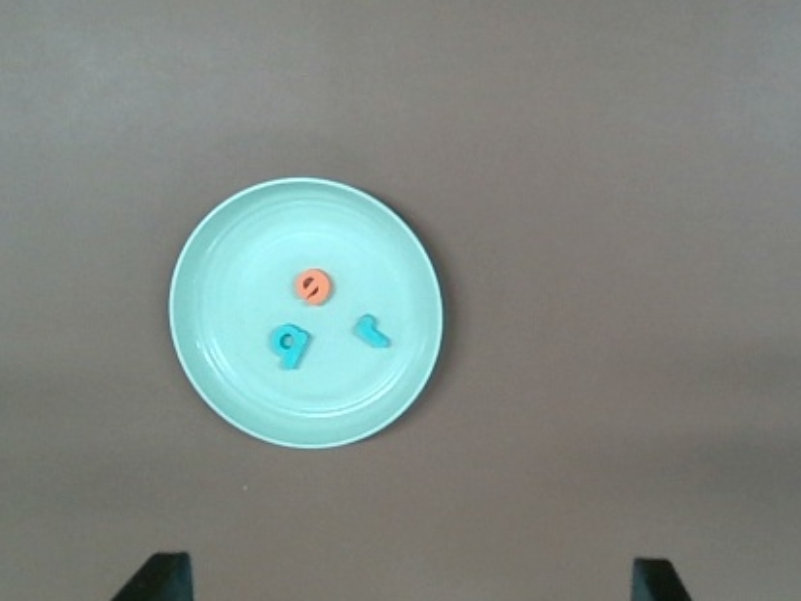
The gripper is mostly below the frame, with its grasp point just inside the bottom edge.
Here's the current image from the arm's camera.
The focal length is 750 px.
Forward distance along the gripper's pointing direction, fingertips to the blue plate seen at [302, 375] (inches)?
15.9
Where does the blue plate sit laterally compared with the fingertips (inches)? Count left as positive.
4.4
